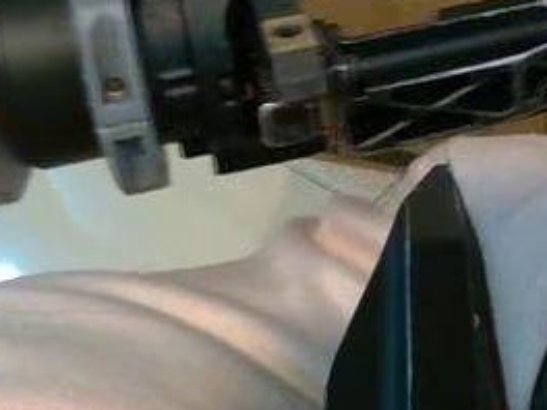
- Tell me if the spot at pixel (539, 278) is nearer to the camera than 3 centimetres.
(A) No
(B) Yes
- A
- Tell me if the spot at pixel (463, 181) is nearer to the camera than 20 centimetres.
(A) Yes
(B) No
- A
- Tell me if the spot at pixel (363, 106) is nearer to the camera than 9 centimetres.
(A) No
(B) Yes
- A
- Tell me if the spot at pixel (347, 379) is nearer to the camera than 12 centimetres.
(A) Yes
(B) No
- A
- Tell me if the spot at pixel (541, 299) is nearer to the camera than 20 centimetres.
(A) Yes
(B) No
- A
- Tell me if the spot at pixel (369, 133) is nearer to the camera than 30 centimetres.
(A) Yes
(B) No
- A
